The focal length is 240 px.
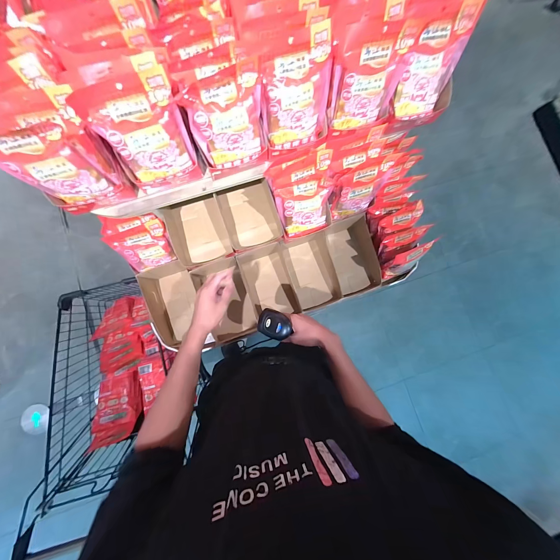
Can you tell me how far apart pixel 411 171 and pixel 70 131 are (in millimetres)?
2215

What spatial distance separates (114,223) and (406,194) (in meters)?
0.894

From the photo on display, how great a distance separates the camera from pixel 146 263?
775mm

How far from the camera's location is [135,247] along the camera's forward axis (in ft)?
2.393

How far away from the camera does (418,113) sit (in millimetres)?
608

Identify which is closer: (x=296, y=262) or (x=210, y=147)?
(x=210, y=147)

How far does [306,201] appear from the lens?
650 millimetres

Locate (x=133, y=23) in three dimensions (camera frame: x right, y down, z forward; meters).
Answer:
(-0.269, -0.472, 0.444)

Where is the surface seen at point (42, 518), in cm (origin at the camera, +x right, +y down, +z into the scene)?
(-67.7, 68.1, 68.8)

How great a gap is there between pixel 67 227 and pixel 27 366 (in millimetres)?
863

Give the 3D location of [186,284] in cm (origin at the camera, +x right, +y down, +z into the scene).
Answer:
(-33.8, 1.5, 86.8)

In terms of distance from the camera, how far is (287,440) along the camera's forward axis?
1.038ft

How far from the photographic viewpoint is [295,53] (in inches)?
17.85

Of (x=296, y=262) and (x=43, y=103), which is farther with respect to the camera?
(x=296, y=262)

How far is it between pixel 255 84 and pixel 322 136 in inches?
8.13

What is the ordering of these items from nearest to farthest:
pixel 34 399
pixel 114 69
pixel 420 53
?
pixel 114 69 → pixel 420 53 → pixel 34 399

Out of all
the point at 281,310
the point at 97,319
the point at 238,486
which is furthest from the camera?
the point at 97,319

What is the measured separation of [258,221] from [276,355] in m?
0.414

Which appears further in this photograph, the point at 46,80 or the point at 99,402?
the point at 99,402

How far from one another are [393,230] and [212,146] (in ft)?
1.949

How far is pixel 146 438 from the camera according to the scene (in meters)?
0.427

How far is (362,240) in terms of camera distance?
2.856 ft

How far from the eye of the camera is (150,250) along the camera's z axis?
75.3 cm
